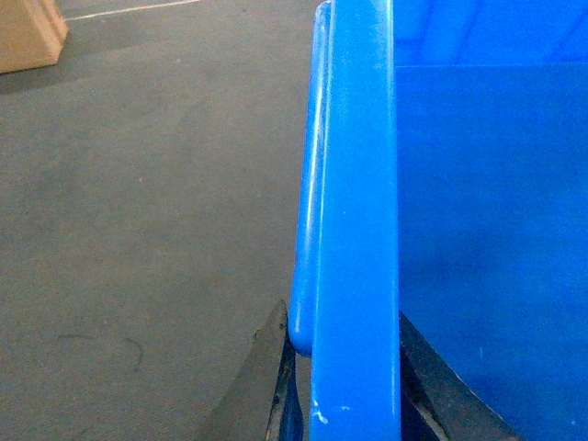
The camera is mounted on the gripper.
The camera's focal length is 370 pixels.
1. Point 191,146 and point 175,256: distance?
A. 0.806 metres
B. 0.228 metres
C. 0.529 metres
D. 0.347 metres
B
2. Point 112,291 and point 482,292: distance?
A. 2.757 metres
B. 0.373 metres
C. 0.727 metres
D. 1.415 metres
B
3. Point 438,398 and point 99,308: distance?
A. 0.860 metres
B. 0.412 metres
B
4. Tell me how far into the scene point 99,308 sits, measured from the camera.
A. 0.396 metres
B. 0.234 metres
A
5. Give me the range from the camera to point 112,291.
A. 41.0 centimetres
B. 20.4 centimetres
A
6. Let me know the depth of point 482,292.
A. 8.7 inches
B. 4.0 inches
A
